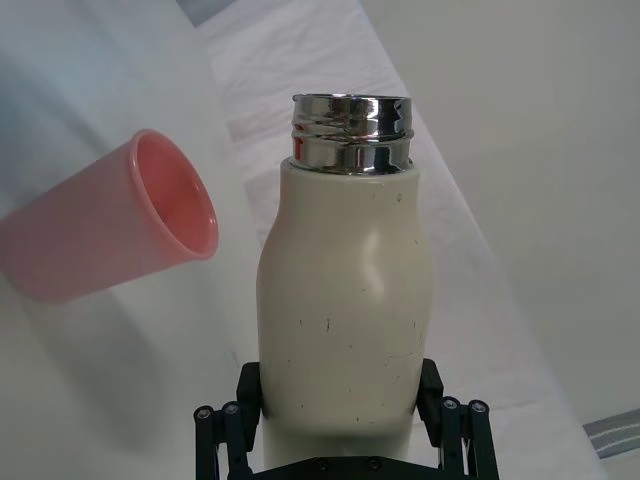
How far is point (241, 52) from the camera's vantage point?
79.6cm

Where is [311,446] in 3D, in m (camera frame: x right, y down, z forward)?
(-0.005, 0.077, 0.150)

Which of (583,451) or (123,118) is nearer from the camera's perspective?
(123,118)

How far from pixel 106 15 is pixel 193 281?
0.938 feet

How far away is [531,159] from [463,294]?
0.334 m

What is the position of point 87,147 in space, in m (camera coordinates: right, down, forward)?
(-0.167, -0.070, 0.275)

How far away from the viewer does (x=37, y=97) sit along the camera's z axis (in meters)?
0.246

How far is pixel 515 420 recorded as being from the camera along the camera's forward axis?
1.585 ft

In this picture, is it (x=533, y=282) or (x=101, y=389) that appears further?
(x=533, y=282)

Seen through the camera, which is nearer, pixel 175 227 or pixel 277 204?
pixel 175 227

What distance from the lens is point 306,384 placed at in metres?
0.142

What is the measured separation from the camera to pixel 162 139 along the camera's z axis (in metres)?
0.194

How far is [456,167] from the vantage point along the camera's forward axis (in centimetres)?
74.0

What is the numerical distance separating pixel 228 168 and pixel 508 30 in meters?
0.575

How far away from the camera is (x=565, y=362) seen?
68.4 centimetres

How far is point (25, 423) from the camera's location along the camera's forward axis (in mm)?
162

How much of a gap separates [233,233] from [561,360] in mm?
604

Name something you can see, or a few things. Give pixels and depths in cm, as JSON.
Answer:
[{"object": "thermos", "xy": [342, 305], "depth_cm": 12.7}, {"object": "cup lid", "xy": [111, 233], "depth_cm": 16.4}]
